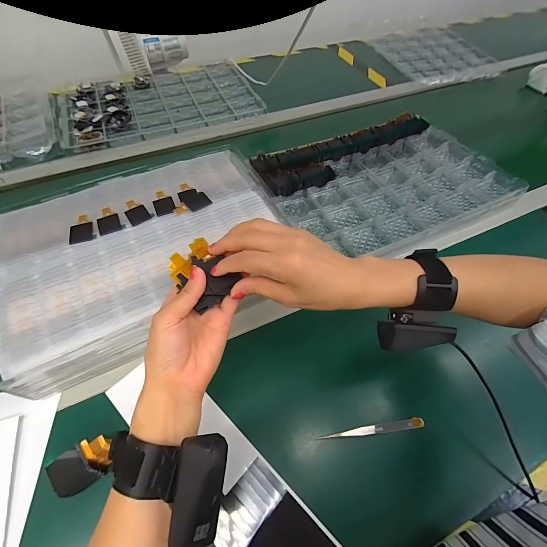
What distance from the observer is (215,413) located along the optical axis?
0.34m

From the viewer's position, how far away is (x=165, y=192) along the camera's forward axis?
16.92 inches

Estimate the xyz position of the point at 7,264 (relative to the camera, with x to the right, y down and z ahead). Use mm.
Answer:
(-330, -11, 360)

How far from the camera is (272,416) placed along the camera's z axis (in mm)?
614

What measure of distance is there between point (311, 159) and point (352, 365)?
41.3 cm

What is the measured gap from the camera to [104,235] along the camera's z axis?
1.261ft

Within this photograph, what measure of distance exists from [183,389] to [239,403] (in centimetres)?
42.5

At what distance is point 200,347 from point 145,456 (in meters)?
0.09

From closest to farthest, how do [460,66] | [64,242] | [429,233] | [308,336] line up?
1. [64,242]
2. [429,233]
3. [308,336]
4. [460,66]

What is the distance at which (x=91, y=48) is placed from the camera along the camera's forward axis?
1364 millimetres

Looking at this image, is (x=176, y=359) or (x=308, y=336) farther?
(x=308, y=336)

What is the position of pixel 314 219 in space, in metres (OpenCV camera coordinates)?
(0.072, -0.095, 0.511)

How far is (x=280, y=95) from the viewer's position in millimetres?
1009

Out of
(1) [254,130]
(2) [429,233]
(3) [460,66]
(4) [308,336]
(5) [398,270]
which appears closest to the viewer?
(5) [398,270]

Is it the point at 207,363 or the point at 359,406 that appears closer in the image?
the point at 207,363

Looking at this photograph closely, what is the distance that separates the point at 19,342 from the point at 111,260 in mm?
124

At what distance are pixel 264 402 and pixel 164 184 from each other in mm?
473

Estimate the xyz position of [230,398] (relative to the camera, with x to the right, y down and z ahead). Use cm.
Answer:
(-9.2, 26.9, 62.8)

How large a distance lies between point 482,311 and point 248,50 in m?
0.97

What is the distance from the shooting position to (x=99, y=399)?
1.145ft

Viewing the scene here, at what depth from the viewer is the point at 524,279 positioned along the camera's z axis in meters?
0.25

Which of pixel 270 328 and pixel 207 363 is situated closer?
pixel 207 363

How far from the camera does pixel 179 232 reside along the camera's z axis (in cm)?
39.1
